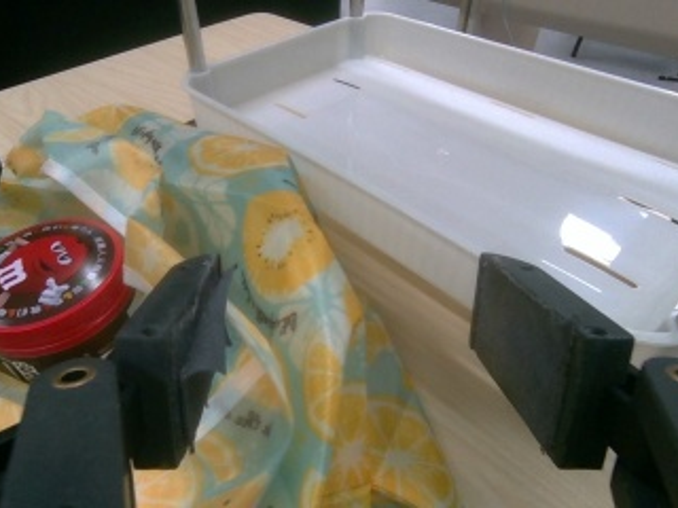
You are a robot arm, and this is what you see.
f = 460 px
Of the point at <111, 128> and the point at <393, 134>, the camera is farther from the point at <393, 134>.
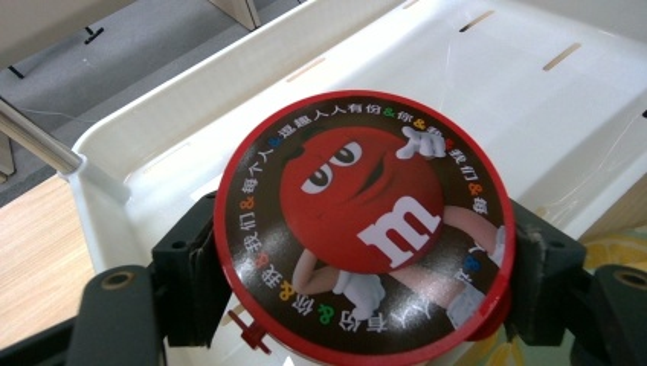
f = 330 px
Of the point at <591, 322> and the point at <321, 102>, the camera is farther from the point at <321, 102>.
